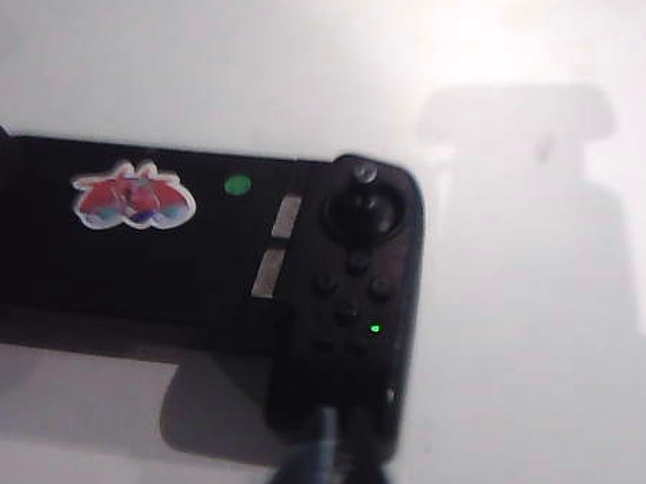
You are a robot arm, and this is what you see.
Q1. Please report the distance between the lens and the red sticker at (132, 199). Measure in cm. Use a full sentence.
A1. The range from the camera to the red sticker at (132, 199) is 24.7 centimetres.

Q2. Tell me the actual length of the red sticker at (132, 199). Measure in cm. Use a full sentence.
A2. The longest visible dimension of the red sticker at (132, 199) is 4.3 centimetres.

